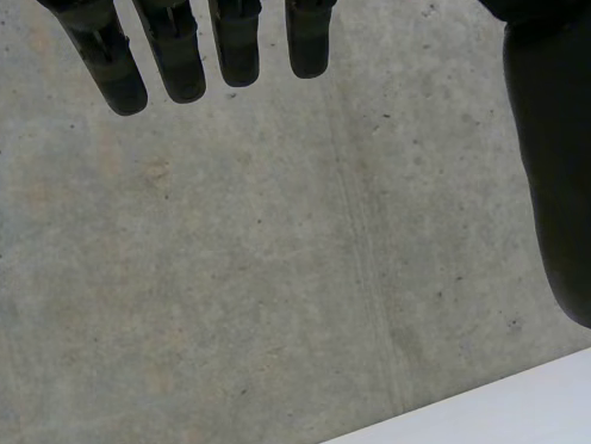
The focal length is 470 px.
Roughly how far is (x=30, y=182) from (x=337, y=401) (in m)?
0.489

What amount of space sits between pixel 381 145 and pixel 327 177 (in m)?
0.095

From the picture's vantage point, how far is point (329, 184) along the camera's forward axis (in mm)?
657

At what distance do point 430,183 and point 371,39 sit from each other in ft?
0.736

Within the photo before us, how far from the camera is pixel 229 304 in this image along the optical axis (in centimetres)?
62.7

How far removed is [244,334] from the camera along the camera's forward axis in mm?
629

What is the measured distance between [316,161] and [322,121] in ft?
0.189

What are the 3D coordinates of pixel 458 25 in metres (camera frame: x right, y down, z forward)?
(0.247, -0.298, 0.700)

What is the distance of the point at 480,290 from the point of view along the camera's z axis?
694mm

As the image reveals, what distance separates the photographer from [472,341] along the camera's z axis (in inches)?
27.11

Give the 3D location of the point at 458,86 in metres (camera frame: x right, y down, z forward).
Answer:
(0.246, -0.205, 0.697)

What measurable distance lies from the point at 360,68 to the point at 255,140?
18.5 centimetres

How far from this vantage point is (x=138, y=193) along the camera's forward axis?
611mm

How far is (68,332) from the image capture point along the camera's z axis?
1.939 feet

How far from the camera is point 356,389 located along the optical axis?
25.75 inches

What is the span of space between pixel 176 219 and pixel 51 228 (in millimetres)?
148

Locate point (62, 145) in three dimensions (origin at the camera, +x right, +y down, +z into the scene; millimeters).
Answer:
(-286, -94, 595)

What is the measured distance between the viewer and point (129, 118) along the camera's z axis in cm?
61.1
